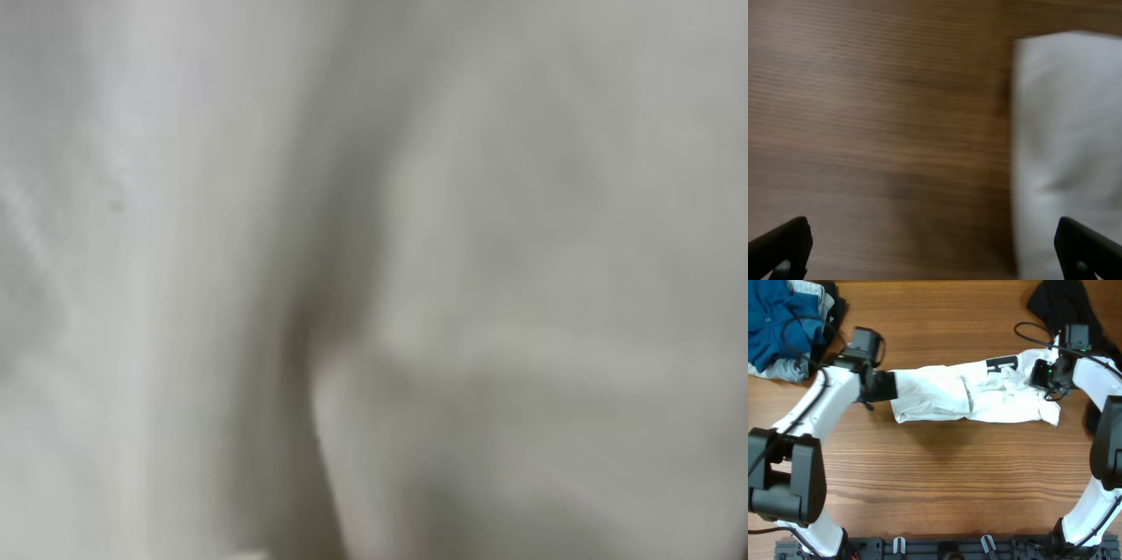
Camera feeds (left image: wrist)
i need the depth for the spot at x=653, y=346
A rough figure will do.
Maybe 9 centimeters.

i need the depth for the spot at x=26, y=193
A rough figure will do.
Maybe 10 centimeters.

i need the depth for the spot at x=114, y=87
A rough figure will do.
Maybe 10 centimeters.

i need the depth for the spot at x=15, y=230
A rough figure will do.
Maybe 10 centimeters.

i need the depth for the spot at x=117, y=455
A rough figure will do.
Maybe 10 centimeters.

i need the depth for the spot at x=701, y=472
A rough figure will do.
Maybe 9 centimeters.

